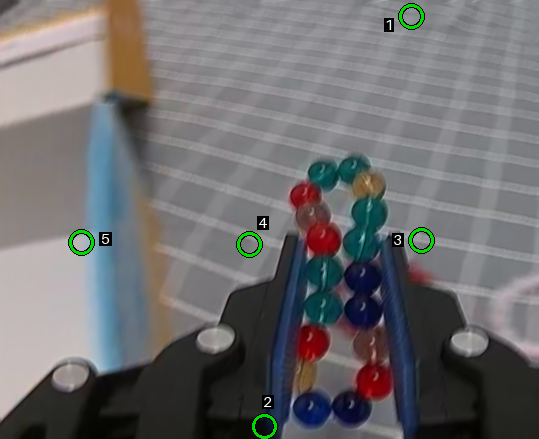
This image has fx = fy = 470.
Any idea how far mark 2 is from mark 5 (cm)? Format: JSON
{"estimate_cm": 33.4}
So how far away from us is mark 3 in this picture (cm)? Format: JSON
{"estimate_cm": 33.5}
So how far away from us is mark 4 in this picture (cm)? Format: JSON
{"estimate_cm": 35.4}
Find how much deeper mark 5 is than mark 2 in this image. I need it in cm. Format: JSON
{"estimate_cm": 29.7}
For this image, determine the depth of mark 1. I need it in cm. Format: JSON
{"estimate_cm": 58.1}
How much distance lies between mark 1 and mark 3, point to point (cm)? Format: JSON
{"estimate_cm": 39.0}
